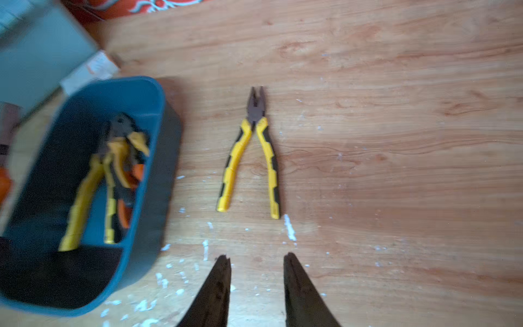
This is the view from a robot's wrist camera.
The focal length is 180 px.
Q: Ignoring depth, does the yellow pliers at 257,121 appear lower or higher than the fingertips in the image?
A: higher
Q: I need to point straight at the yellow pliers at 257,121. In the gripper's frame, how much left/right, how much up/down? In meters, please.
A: 0.001 meters to the left, 0.021 meters up
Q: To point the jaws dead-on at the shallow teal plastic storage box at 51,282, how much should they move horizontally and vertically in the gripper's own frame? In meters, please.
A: 0.233 meters to the left, 0.121 meters down
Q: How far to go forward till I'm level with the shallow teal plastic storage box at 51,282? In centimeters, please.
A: 6.3 centimeters
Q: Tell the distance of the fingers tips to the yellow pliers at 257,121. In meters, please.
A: 0.180 meters
